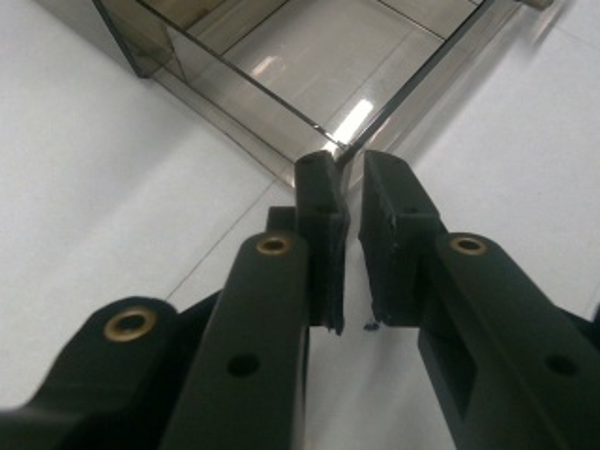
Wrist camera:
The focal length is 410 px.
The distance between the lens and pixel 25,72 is 15 centimetres.
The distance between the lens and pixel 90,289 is 12 centimetres.
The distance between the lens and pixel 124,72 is 14 centimetres.
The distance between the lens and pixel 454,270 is 7 centimetres.
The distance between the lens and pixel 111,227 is 12 centimetres.
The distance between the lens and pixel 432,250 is 7 centimetres.
